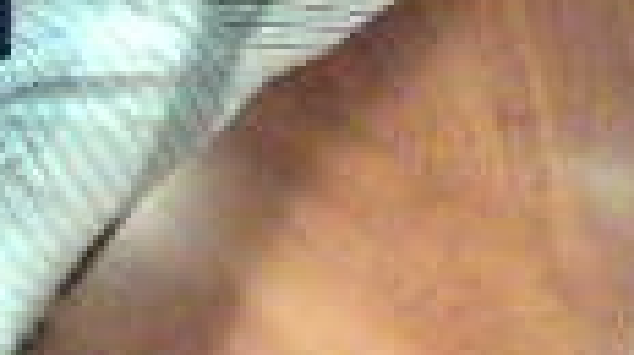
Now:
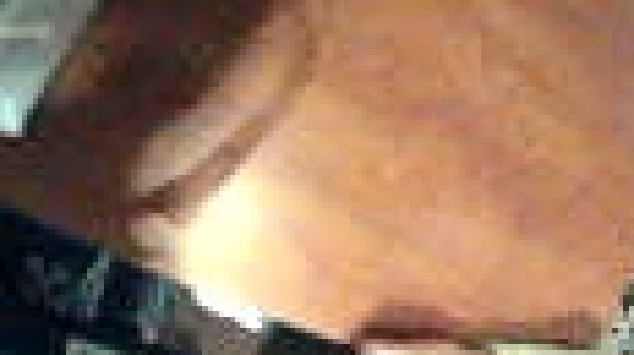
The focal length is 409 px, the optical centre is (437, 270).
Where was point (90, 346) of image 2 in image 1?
out of view
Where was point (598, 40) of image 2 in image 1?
[626, 260]
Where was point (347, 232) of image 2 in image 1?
out of view
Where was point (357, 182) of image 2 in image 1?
out of view
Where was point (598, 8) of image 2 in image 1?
out of view
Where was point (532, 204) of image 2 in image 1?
out of view
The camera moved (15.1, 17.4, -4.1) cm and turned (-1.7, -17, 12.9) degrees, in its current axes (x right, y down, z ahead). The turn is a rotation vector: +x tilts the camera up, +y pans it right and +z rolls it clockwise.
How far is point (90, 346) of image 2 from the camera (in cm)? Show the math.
Match in image 1: out of view, so can't triangulate
Depth by eye ~ 31.7 cm
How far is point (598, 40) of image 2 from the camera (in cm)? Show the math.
Match in image 1: (626, 260)
Lens distortion: too large to triangulate
Depth by eye ~ 41.0 cm
